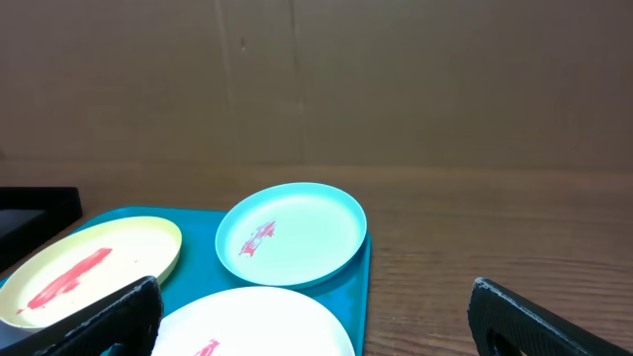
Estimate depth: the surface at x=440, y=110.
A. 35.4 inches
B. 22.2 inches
B
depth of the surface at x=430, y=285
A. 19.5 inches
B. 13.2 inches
B
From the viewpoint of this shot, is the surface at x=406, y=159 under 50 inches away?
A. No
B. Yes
B
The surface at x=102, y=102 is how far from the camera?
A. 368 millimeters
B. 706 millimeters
B
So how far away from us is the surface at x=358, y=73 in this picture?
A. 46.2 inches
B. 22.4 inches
B
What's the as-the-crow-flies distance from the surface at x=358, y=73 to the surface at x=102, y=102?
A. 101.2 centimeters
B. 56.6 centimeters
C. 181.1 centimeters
B
